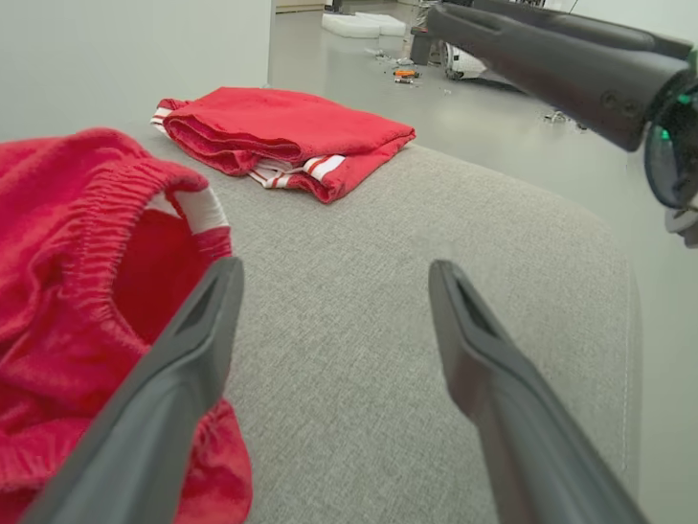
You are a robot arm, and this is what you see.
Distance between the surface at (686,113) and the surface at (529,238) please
Approx. 10.5in.
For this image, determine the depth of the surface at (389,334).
Approx. 10.2in.
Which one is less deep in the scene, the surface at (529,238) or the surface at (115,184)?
The surface at (115,184).
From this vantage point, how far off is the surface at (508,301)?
Approx. 12.3in.
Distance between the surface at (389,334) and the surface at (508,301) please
Approx. 3.9in.
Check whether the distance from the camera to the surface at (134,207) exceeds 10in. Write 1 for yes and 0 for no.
0
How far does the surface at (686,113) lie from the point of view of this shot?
Approx. 5.1in.
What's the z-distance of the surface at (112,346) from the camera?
Approx. 4.8in.
